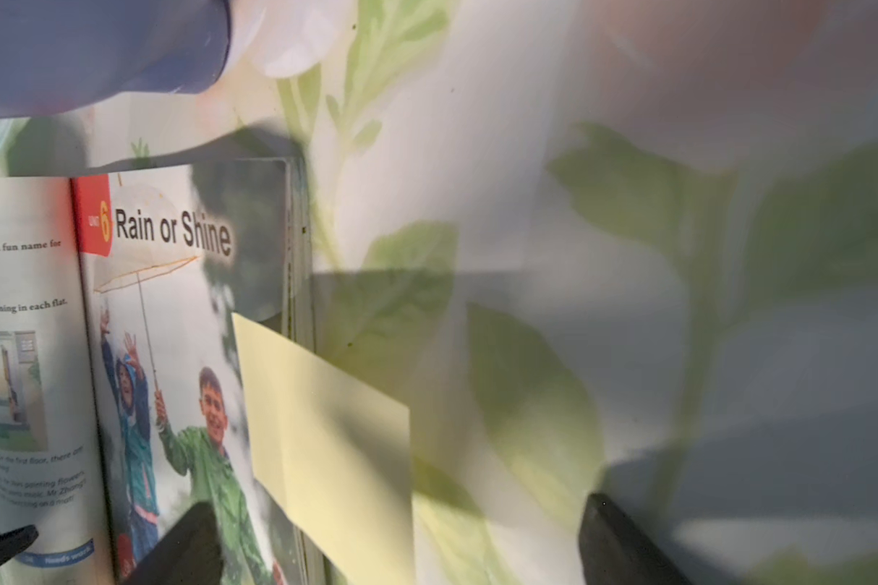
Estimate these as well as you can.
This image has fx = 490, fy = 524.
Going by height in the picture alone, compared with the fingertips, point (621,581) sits lower.
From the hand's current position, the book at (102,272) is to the left.
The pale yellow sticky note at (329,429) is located 3.5 cm from the end effector's fingertips.
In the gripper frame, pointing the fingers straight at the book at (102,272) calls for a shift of 12.9 cm to the left and 2.6 cm down.
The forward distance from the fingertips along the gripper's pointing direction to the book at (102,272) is 12.7 cm.
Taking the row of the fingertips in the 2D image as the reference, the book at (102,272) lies above it.
